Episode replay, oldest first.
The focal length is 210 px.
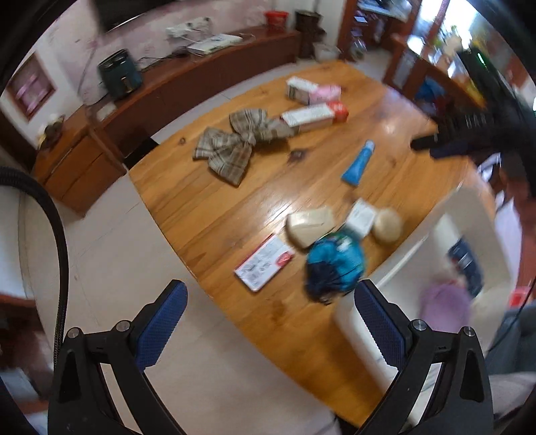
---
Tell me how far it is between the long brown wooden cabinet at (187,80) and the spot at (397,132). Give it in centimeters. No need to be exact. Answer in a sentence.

The straight-line distance between the long brown wooden cabinet at (187,80) and the spot at (397,132) is 119cm.

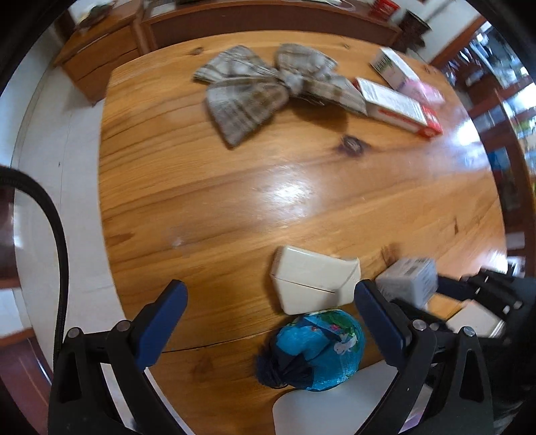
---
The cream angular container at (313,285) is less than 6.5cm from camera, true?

no

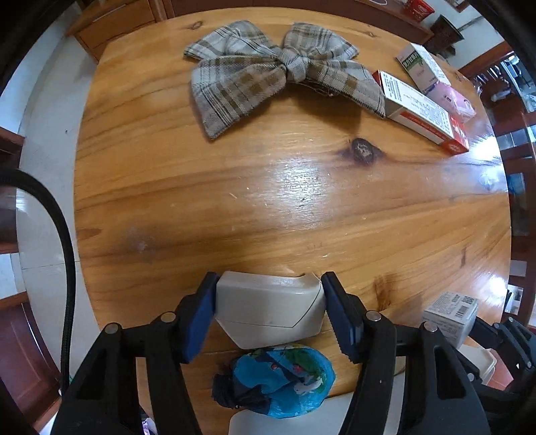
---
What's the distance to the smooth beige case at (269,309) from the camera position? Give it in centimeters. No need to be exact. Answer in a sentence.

The camera is separated from the smooth beige case at (269,309) by 10cm.

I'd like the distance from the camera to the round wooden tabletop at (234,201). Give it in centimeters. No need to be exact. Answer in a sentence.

The camera depth at the round wooden tabletop at (234,201) is 12cm.

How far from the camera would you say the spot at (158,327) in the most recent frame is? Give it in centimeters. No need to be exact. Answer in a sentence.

Relative to the camera, the spot at (158,327) in the most recent frame sits at a depth of 6cm.

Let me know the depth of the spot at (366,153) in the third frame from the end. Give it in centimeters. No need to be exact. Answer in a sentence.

The distance from the camera to the spot at (366,153) in the third frame from the end is 29cm.

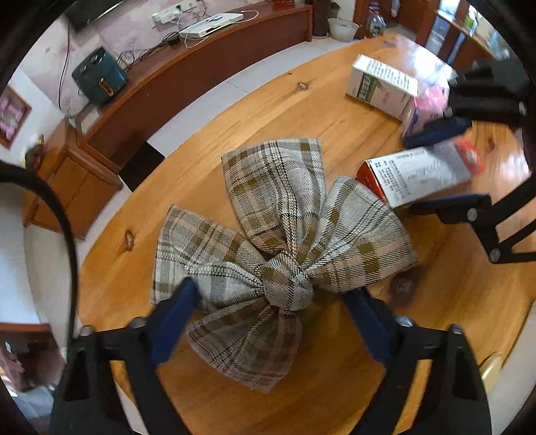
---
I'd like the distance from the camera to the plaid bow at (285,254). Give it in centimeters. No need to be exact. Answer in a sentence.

Measured from the camera, the plaid bow at (285,254) is 10cm away.

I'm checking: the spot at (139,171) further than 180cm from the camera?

no

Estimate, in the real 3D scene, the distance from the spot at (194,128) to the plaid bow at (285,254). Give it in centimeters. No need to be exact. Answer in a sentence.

The distance of the spot at (194,128) from the plaid bow at (285,254) is about 103cm.

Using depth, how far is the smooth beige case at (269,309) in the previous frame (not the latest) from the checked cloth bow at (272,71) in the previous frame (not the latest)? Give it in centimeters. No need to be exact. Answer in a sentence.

The smooth beige case at (269,309) in the previous frame (not the latest) and the checked cloth bow at (272,71) in the previous frame (not the latest) are 15cm apart.

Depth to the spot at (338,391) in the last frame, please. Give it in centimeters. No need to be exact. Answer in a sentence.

The camera depth at the spot at (338,391) in the last frame is 10cm.

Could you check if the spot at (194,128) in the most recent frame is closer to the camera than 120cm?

yes

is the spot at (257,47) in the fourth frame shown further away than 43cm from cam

yes

